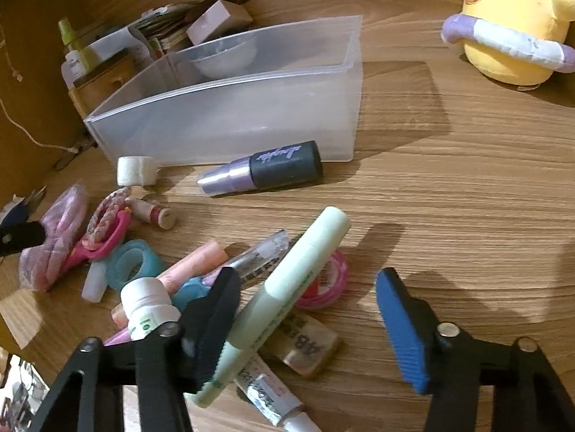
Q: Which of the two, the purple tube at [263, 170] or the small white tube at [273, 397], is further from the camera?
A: purple tube
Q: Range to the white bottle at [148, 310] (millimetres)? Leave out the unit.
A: 108
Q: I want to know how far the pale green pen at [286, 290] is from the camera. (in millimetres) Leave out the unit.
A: 111
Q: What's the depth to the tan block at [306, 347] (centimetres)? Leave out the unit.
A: 10.8
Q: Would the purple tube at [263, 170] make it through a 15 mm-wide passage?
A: No
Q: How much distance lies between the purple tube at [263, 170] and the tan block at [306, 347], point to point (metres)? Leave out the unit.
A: 0.112
